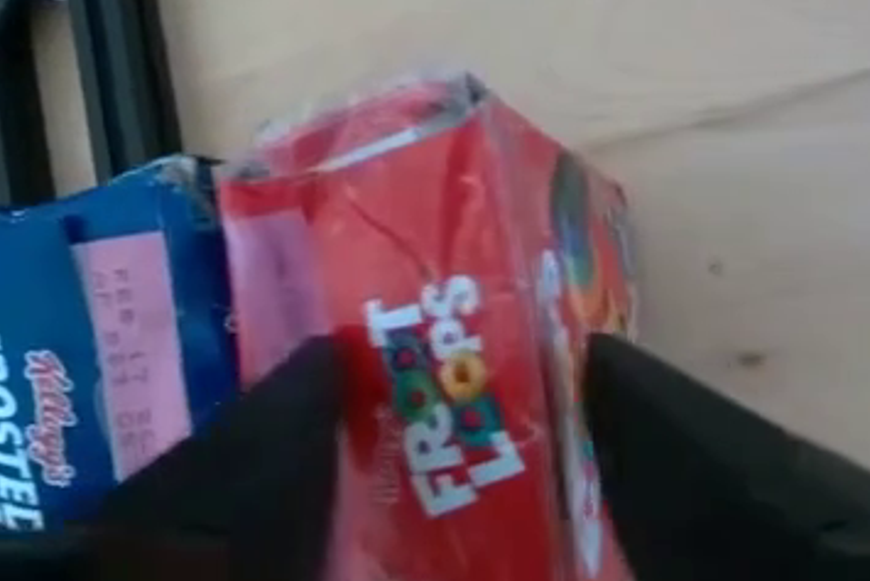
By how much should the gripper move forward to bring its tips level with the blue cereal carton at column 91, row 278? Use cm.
Around 0.8 centimetres to go.
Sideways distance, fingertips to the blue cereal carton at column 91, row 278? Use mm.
It comes to 52 millimetres left.
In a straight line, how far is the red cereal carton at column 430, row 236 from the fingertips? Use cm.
2.6 centimetres, roughly.
